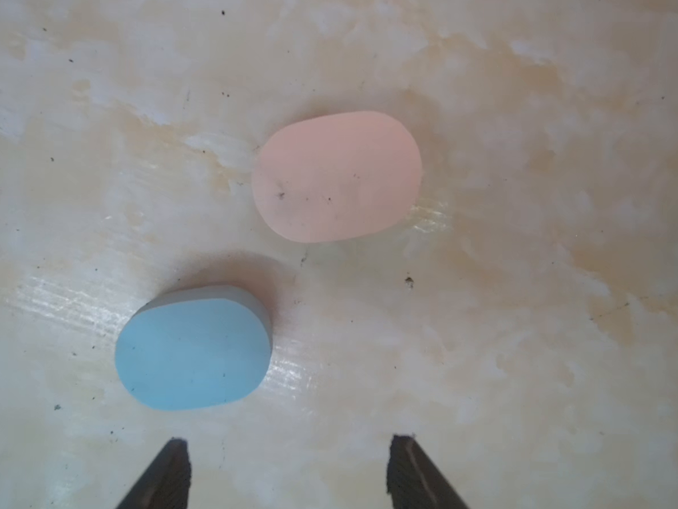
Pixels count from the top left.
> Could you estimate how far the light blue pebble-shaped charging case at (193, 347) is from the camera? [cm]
14.4
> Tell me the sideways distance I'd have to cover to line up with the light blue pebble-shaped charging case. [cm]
left by 3.6
